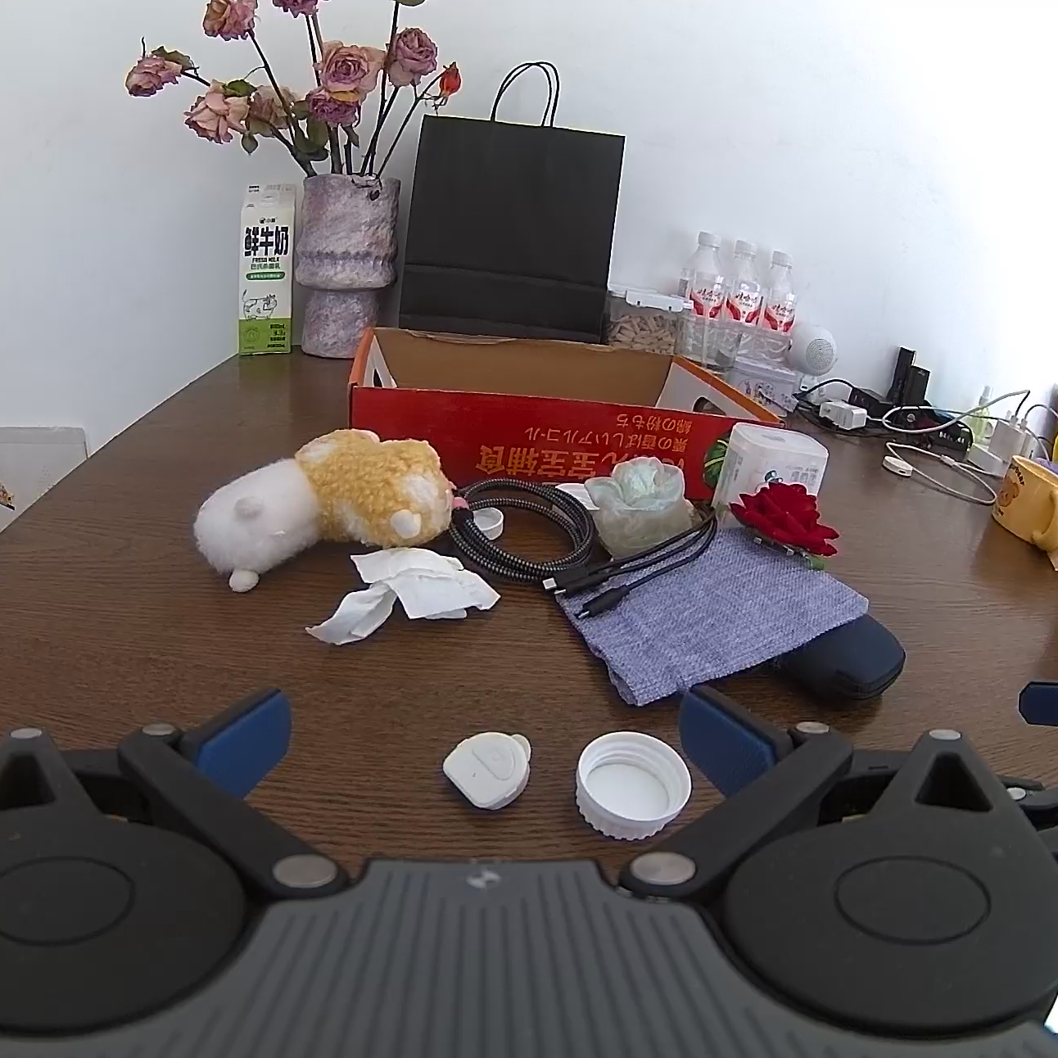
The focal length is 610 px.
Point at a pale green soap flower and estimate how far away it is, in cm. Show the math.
Pixel: (635, 506)
Endpoints: (594, 519), (684, 489)
Apparent size = √((684 - 594)² + (519 - 489)²) = 95 px
True size ≈ 5.4 cm
Distance = focal length × true size / apparent size = 610 × 5.4 / 95 = 34.7 cm
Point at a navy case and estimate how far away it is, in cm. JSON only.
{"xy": [843, 666], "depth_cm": 24.7}
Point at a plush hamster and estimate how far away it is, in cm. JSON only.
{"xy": [319, 506], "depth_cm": 30.9}
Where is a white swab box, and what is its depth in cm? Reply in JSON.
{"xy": [774, 469], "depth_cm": 34.3}
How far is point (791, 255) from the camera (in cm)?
77.8
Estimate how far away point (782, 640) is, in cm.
25.7
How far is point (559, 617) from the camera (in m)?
0.304
